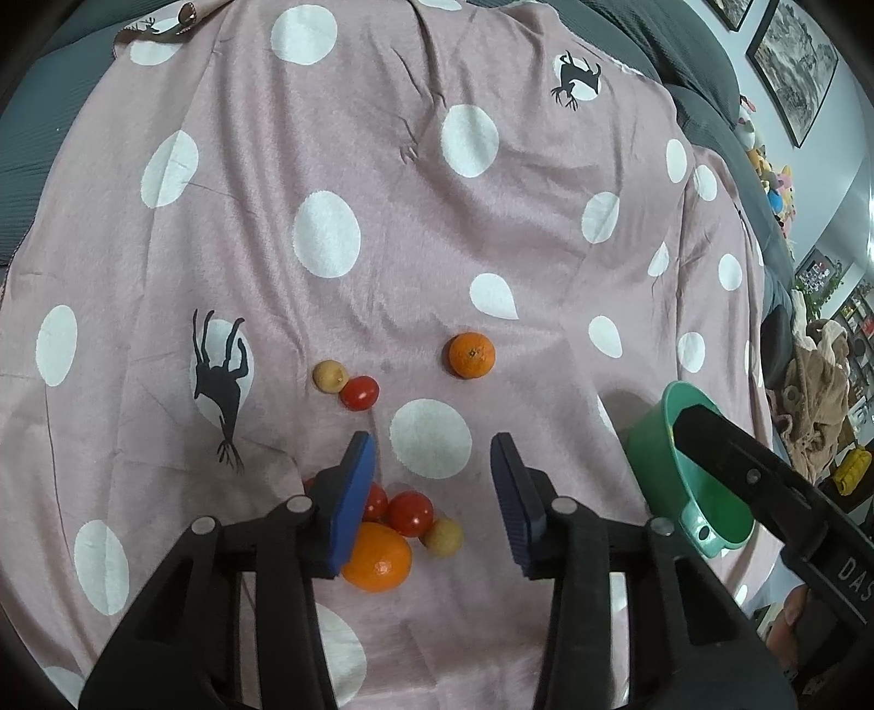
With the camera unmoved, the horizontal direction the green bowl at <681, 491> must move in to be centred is left.
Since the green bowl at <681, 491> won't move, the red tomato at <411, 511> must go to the right in the image to meet it.
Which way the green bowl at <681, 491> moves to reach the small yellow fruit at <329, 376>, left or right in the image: left.
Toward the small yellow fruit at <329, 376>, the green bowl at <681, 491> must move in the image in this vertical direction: up.
